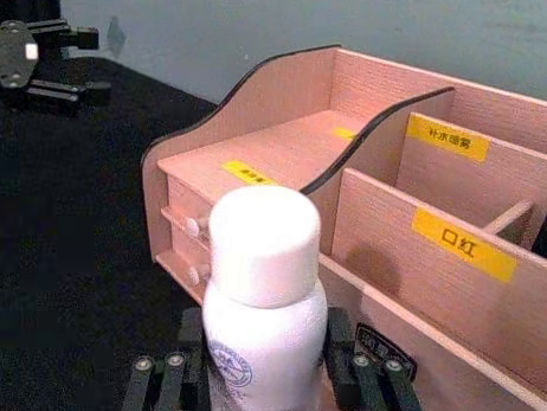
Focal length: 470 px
Input: What's the z-distance of the bottle at (263, 307) from the camera (cm)?
Output: 13.5
Input: Is pixel (283, 23) at less than 30 centimeters from the camera? Yes or no?
Output: No
Input: i need the depth for pixel (23, 363)
Report lengths in cm.
Output: 26.8
Input: What's the camera's distance to pixel (180, 203) (cm)?
Output: 31.3
Input: For this photo, is pixel (139, 268) or pixel (257, 391) closer to the camera?
Output: pixel (257, 391)
Input: whats closer to the camera pixel (256, 265) or pixel (353, 70)
Output: pixel (256, 265)
Input: Roughly how far is pixel (283, 23) from the bottle at (263, 307) in the actual scene (cm)?
Output: 45.3
